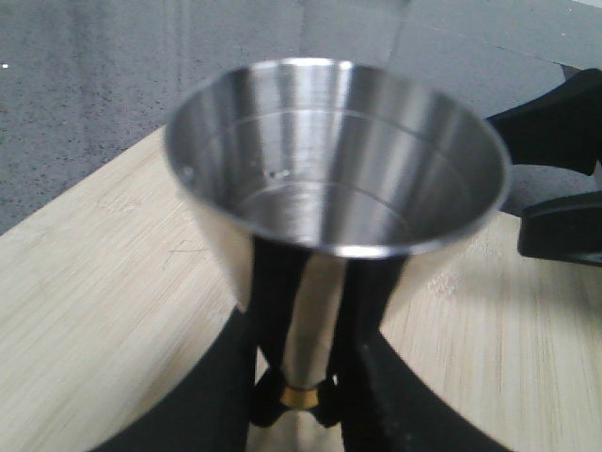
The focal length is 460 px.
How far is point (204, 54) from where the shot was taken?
1.470 ft

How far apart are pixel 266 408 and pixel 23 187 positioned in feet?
0.78

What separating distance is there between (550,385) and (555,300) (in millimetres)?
54

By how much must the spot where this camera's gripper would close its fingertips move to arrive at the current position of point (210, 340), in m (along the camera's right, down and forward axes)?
(-0.034, 0.018, 0.061)

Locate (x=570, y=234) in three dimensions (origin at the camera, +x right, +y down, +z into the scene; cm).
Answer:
(10.2, 1.0, 17.7)

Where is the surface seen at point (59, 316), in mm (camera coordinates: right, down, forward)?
(-90, 41, 174)

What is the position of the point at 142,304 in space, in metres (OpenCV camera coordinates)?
(-0.063, 0.039, 0.185)

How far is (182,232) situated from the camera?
0.22 metres

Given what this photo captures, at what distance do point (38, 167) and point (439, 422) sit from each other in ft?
0.89

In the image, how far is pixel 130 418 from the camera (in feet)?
0.49

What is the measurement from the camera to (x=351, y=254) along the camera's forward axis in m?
0.06

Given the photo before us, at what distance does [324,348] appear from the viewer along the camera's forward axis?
0.08 metres

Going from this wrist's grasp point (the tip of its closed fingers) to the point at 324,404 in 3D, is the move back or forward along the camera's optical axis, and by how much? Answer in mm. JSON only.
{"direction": "back", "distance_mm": 41}

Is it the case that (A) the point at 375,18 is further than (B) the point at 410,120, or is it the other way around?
(A) the point at 375,18

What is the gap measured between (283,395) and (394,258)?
0.03m

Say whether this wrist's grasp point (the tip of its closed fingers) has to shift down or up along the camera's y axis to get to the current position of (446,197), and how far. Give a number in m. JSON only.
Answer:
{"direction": "up", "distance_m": 0.035}

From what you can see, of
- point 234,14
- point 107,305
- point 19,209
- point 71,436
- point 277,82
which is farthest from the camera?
point 234,14

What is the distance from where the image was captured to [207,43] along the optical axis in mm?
471

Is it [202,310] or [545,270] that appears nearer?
[202,310]

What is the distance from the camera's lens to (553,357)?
0.20 metres

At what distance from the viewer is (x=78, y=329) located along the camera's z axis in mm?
171

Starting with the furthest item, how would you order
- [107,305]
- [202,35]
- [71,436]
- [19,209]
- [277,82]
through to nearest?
[202,35] > [19,209] > [107,305] > [71,436] > [277,82]

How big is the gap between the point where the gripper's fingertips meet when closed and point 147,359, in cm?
7.8

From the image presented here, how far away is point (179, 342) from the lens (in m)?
0.17

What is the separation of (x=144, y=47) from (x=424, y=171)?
399 mm

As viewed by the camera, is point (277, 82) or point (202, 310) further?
point (202, 310)

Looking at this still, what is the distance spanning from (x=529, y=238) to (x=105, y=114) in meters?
0.28
